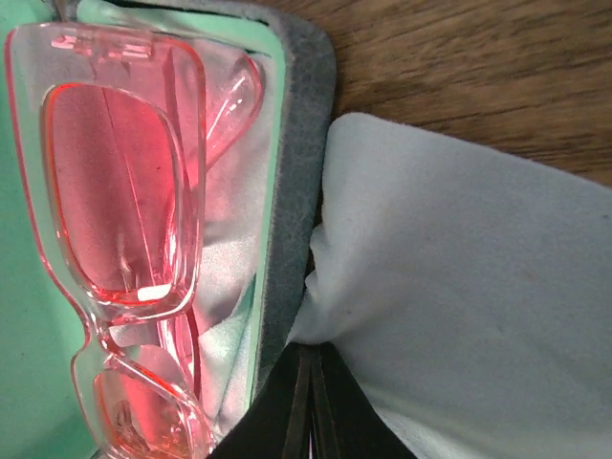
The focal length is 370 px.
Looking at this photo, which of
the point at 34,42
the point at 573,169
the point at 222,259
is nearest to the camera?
the point at 573,169

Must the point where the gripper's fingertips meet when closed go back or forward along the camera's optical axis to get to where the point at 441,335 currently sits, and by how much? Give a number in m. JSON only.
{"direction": "back", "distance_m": 0.024}

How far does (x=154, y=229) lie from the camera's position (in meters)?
0.10

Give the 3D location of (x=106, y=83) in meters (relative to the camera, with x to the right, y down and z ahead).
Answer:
(-0.042, -0.031, 0.078)

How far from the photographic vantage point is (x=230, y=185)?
0.288 ft

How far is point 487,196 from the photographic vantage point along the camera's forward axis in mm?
60

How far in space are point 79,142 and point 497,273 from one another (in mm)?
94

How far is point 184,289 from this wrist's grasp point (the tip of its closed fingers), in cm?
4.1

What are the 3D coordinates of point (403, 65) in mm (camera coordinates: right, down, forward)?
(17, -28, 63)

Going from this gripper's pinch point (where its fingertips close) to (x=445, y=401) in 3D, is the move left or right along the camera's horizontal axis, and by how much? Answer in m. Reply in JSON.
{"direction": "right", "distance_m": 0.027}

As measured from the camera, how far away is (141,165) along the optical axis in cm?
9.4

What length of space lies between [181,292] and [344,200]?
0.192ft

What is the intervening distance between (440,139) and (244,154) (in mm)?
41

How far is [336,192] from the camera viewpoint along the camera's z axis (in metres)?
0.08

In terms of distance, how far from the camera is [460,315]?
0.07 metres

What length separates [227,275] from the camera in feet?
0.32

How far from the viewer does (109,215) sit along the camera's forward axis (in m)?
0.10

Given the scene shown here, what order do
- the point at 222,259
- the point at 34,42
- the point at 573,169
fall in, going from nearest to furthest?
1. the point at 573,169
2. the point at 34,42
3. the point at 222,259

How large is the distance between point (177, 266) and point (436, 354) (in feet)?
0.23

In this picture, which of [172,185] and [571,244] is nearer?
[571,244]

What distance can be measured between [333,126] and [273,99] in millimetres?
13

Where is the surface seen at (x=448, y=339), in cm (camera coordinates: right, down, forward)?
(2.8, 2.1, 7.1)

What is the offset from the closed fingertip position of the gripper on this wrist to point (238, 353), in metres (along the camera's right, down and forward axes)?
(-0.020, 0.000, 0.008)

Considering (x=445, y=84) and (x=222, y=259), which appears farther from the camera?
(x=222, y=259)

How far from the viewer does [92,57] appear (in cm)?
7.5
